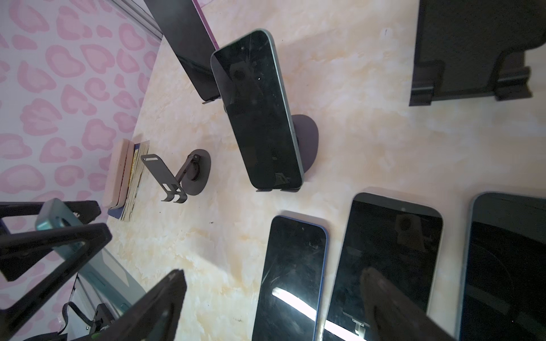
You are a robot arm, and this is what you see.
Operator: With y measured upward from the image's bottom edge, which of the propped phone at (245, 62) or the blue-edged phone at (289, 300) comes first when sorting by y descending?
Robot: The propped phone.
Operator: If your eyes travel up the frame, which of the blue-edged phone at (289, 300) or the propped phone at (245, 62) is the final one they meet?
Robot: The propped phone.
